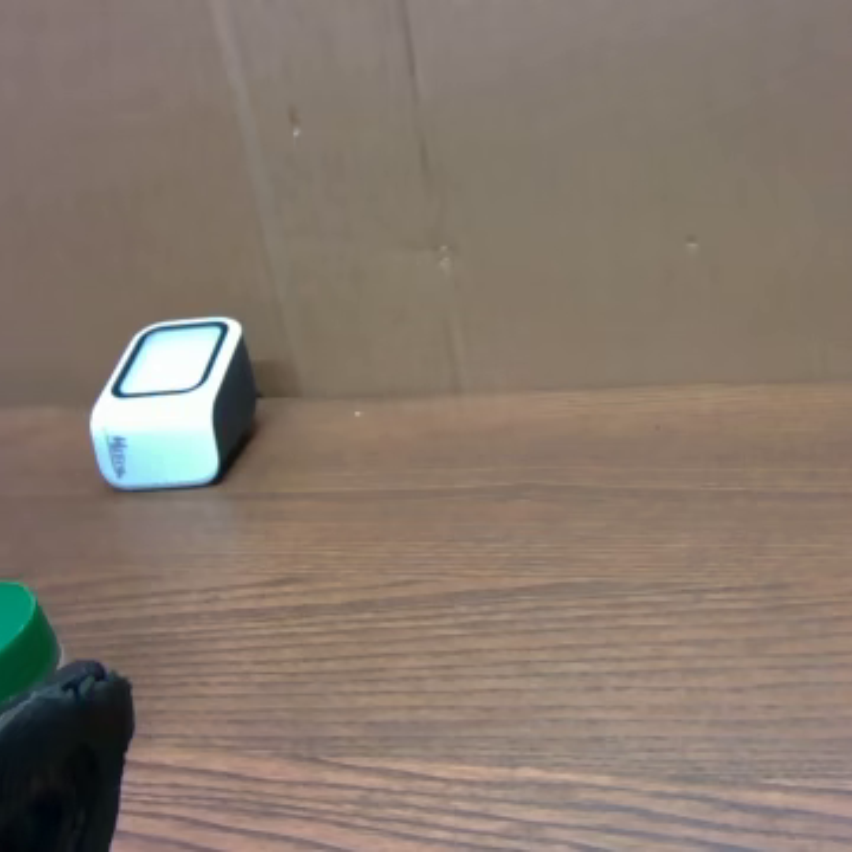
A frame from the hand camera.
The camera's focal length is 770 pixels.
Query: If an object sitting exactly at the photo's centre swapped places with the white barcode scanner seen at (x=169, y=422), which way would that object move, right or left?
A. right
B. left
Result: B.
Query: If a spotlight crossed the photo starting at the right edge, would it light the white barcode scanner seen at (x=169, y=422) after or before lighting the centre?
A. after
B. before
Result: A.
